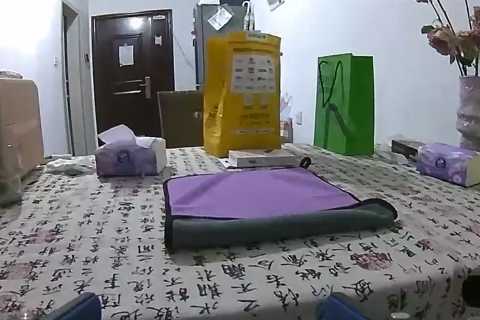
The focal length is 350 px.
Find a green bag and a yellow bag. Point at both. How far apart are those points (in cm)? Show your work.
Green bag: at (344, 111), depth ≈ 84.0 cm
Yellow bag: at (243, 77), depth ≈ 77.7 cm
Gap in the image plane ≈ 27.6 cm
Depth gap = 84.0 - 77.7 = 6.3 cm
Straight-line distance = √(gap in the image plane² + depth gap²) = √(27.6² + 6.3²) = 28.3 cm
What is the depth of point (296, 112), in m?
2.315
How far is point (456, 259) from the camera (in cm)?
31.7
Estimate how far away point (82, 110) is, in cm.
422.0
